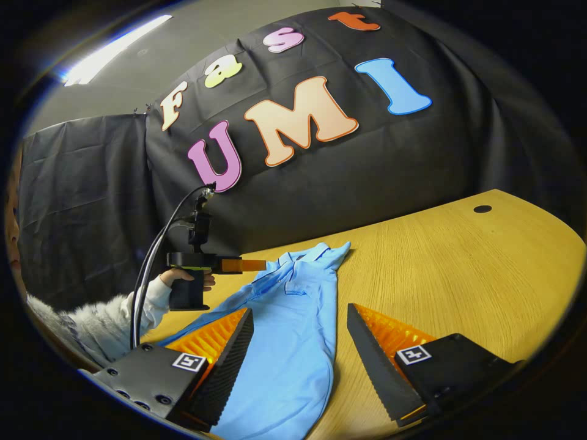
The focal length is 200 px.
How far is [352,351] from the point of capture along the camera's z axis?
179 millimetres

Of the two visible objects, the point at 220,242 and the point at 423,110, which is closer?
the point at 423,110

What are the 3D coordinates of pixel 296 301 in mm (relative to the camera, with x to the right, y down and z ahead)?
(6, 180, 348)

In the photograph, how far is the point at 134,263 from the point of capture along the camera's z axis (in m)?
0.70

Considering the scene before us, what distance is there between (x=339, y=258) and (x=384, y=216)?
0.30m

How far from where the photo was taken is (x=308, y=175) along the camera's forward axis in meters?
0.68

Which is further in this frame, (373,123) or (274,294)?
(373,123)

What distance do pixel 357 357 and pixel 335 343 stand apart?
4.4 cm

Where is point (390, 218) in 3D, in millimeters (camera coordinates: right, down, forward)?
(335, -8, 616)

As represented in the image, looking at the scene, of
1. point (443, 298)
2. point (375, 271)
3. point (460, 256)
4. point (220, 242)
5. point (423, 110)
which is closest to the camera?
point (443, 298)

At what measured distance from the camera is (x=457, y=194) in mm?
489

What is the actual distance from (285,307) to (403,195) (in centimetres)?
53.3

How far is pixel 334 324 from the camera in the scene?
0.779ft

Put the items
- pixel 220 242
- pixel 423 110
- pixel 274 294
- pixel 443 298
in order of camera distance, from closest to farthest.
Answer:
pixel 443 298 < pixel 274 294 < pixel 423 110 < pixel 220 242

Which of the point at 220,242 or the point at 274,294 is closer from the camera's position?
the point at 274,294

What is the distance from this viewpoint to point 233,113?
0.70m

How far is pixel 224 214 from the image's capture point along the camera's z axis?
2.798 ft

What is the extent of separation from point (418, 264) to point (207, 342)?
1.177ft

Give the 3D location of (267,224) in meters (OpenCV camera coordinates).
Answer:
(-0.107, 0.021, 0.800)

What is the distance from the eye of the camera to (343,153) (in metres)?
0.61

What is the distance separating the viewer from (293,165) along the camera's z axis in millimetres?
682

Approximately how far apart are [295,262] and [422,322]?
14.61 inches

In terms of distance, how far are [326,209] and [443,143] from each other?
0.51 m
